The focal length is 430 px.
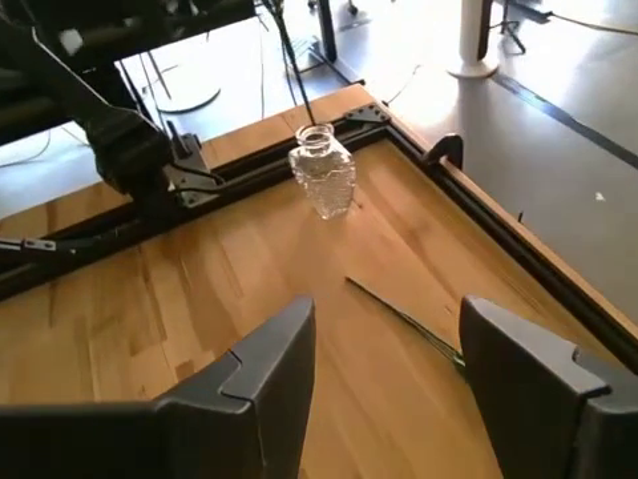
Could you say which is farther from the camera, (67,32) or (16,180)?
(16,180)

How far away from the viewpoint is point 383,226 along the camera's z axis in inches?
22.94

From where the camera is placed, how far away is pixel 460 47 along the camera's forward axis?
237.6cm

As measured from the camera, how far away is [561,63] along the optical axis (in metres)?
2.385

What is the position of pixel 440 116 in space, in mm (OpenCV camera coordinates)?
(643, -648, 2222)

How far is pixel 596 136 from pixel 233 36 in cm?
246.0

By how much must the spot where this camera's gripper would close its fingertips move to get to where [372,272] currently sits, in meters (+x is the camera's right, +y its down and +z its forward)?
(0.048, 0.022, 0.428)

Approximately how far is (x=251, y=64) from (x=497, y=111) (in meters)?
1.569

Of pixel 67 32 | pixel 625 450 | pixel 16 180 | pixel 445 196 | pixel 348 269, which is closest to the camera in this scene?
pixel 625 450

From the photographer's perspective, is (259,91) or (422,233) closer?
(422,233)

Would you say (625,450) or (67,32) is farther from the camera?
(67,32)

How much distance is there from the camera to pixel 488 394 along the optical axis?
0.086 meters

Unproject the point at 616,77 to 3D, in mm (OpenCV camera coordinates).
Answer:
(1619, -883, 2201)

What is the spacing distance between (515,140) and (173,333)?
1945mm

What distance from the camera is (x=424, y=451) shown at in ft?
1.274

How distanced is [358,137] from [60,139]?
246.7 centimetres

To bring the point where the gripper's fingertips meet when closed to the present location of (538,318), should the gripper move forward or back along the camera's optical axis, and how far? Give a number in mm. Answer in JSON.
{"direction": "forward", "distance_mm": 345}

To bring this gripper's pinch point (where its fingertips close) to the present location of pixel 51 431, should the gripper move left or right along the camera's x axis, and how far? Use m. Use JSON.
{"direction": "left", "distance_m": 0.042}

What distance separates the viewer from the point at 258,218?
634mm

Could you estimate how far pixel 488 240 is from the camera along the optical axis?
0.537 m

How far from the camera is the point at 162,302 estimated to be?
562mm

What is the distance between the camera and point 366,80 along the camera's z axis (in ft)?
8.362

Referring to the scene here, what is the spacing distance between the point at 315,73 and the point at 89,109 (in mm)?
2337

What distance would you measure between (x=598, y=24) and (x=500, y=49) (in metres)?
0.689

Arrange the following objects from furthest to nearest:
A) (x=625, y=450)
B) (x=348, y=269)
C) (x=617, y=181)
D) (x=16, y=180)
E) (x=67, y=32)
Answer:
(x=16, y=180)
(x=617, y=181)
(x=348, y=269)
(x=67, y=32)
(x=625, y=450)

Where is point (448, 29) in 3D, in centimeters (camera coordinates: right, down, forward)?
(87.1, -140.7, 281.9)

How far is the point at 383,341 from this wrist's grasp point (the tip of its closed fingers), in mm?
378
